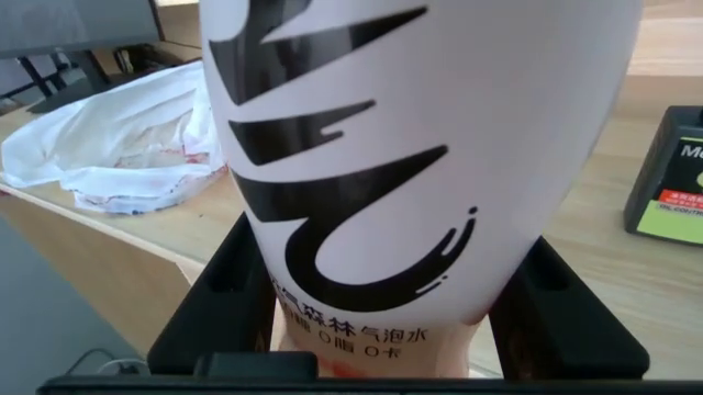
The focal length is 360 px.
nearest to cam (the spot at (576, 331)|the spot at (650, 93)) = the spot at (576, 331)
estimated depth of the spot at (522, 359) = 8.2 centimetres
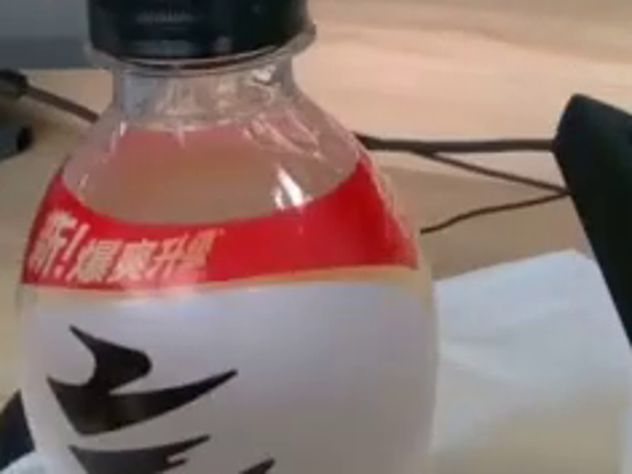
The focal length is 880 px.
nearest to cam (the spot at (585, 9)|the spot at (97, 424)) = the spot at (97, 424)
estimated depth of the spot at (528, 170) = 41.8 centimetres
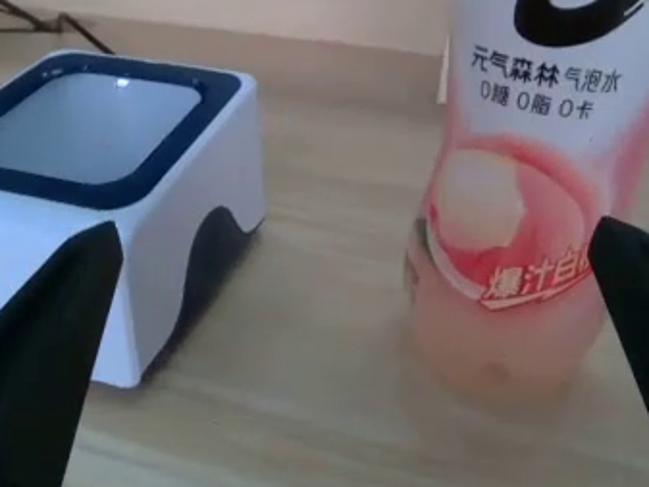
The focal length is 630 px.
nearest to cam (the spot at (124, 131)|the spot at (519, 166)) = the spot at (519, 166)
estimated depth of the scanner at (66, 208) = 16.7 centimetres
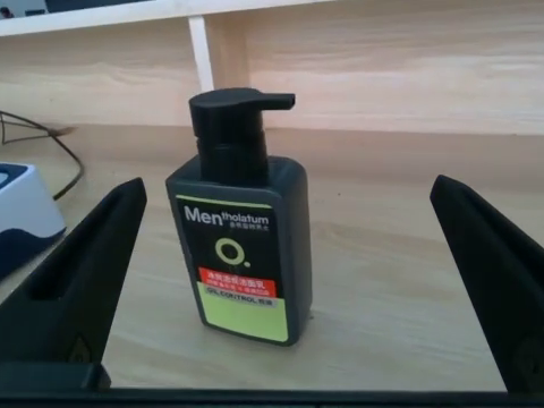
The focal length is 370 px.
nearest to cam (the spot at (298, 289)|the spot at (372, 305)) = the spot at (298, 289)
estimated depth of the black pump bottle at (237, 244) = 17.2 centimetres
